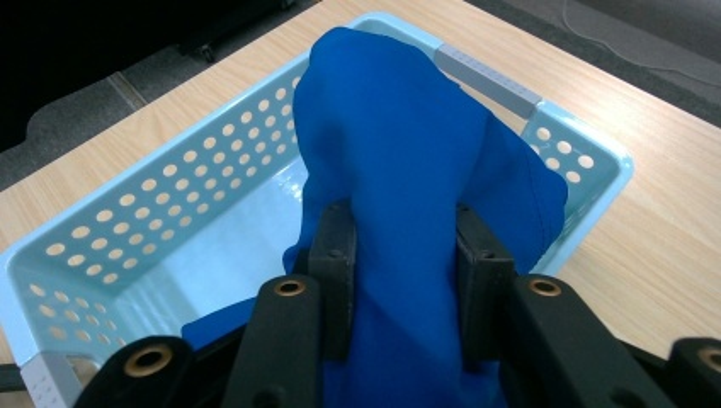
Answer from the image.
### Has the cloth seen at (x=408, y=196) got more than 3.4cm of space between it and the camera?
yes

### Is the spot at pixel (x=521, y=48) more distant from the camera than 70cm?
no

### Report the depth value at the spot at pixel (x=369, y=250). (in centimeters)
7.8

### dist the spot at pixel (x=521, y=48) to the basket seen at (x=135, y=230)? (in centimeters)
37.6

### From the camera's point of view, is the spot at pixel (x=73, y=158) more than 51cm away?
no

### Camera-to-basket seen at (x=135, y=230) range? (in centimeters)
23.8

### Is the spot at pixel (x=478, y=65) nearer the camera than the spot at pixel (x=602, y=79) is?
yes

